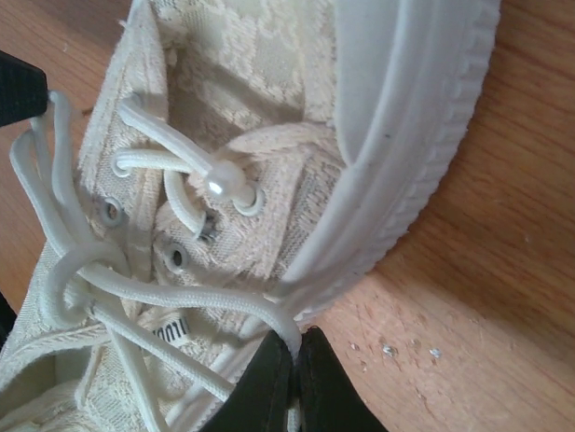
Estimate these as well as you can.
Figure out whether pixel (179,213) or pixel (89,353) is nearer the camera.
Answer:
pixel (179,213)
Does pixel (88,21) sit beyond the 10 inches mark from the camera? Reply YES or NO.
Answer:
NO
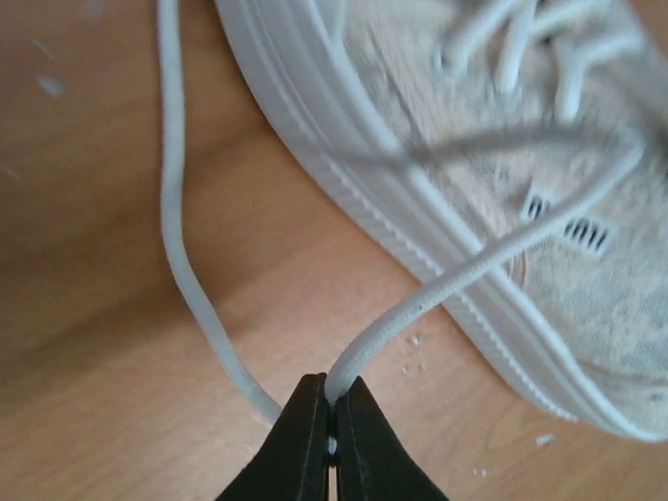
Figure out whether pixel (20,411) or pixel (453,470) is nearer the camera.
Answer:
pixel (20,411)
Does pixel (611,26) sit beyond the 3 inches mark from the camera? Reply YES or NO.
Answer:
YES
